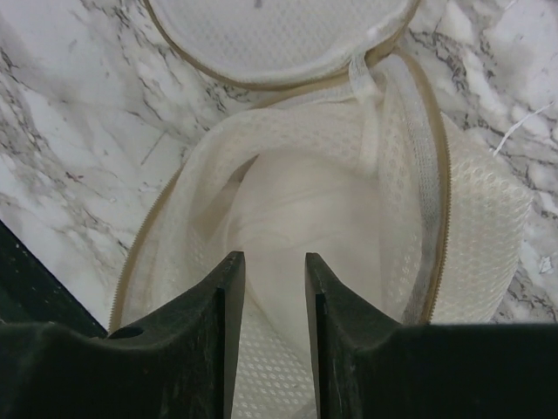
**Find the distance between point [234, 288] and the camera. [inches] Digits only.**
4.5

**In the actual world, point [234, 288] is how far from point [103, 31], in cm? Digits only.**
20.9

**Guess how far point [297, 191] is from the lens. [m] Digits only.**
0.208

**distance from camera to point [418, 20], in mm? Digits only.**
202

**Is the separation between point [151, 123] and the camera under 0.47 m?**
Yes.

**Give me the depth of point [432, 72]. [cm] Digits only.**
20.6

